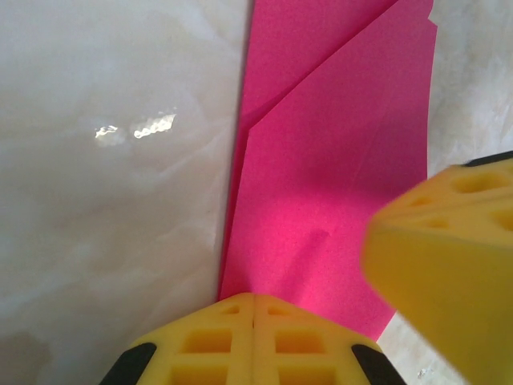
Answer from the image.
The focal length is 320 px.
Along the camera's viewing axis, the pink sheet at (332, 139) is 10 centimeters out.
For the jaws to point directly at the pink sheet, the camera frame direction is up.
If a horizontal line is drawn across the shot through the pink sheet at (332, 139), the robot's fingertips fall below it.
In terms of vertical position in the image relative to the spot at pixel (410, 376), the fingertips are further up.
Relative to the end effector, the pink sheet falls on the right.
